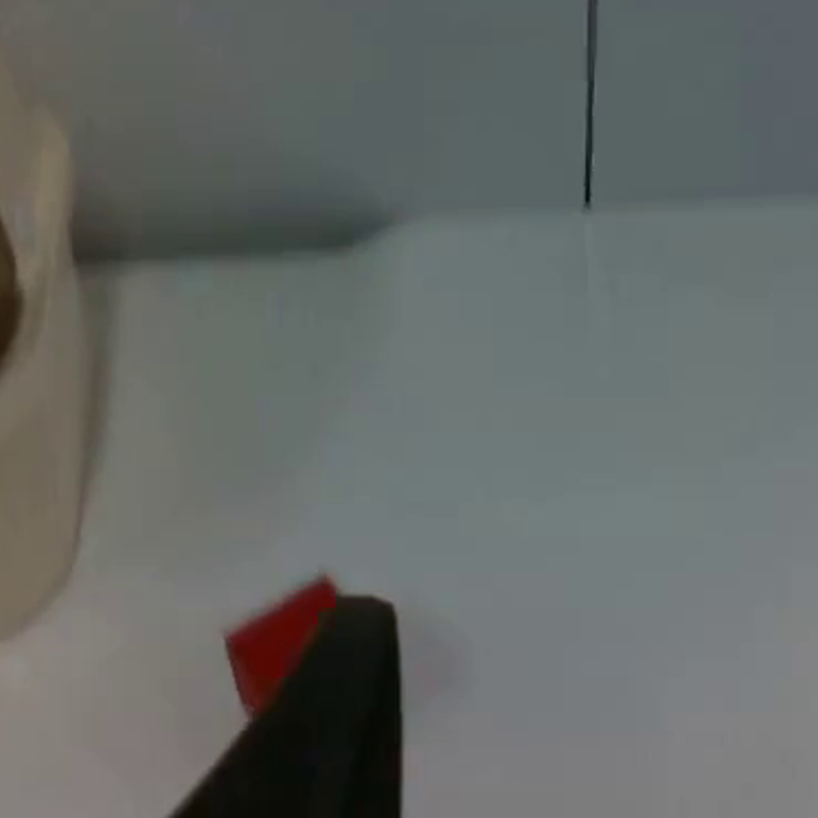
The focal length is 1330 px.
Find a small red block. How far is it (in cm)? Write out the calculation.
Pixel: (266, 648)
Edges: (237, 680), (322, 576)
Apparent size = sqrt((322 - 237)^2 + (680 - 576)^2) = 134 px
Physical size: about 5.1 cm
Depth = focal length * physical size / apparent size = 1330 * 5.1 / 134 = 50.6 cm
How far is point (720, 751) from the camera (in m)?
0.519
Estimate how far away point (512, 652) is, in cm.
55.9
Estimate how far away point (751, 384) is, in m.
0.678
